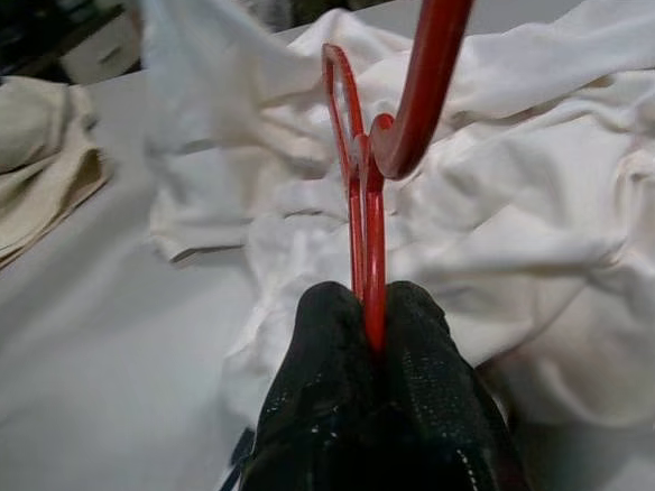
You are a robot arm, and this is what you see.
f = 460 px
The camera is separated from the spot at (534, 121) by 7 inches.
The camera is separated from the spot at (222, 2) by 9 inches.
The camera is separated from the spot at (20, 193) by 24 inches.
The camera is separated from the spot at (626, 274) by 6 inches.
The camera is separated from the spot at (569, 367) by 6 inches.
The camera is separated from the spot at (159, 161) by 12 inches.
